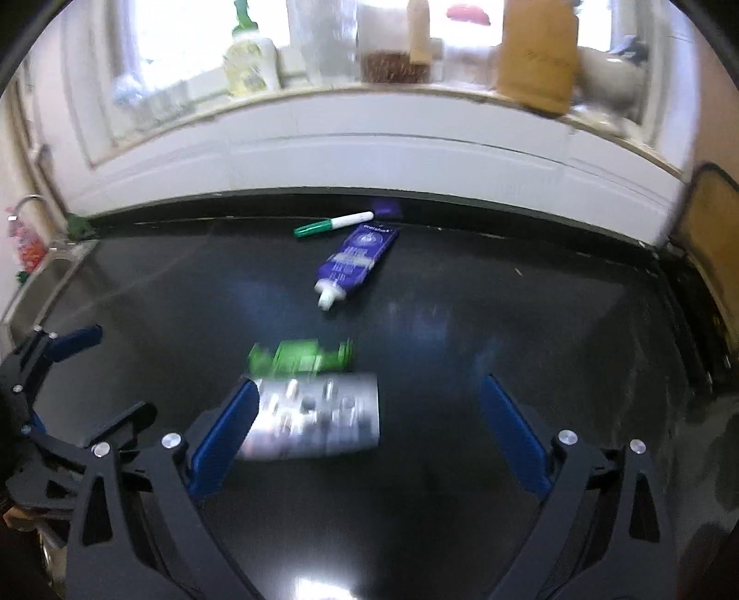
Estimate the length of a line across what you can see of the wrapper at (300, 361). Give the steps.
True size ≈ 2.6 cm
Edge pixels: (299, 340), (301, 375)
Apparent size = √((301 - 299)² + (375 - 340)²) = 35 px
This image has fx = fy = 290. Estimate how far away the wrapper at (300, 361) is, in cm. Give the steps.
Distance from the camera = focal length · true size / apparent size = 290 · 2.6 / 35 = 21.5 cm
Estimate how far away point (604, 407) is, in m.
0.18
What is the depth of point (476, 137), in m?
0.26
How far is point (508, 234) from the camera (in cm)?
32.4
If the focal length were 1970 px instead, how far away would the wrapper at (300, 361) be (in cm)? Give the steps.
Distance from the camera = focal length · true size / apparent size = 1970 · 2.6 / 35 = 146.3 cm
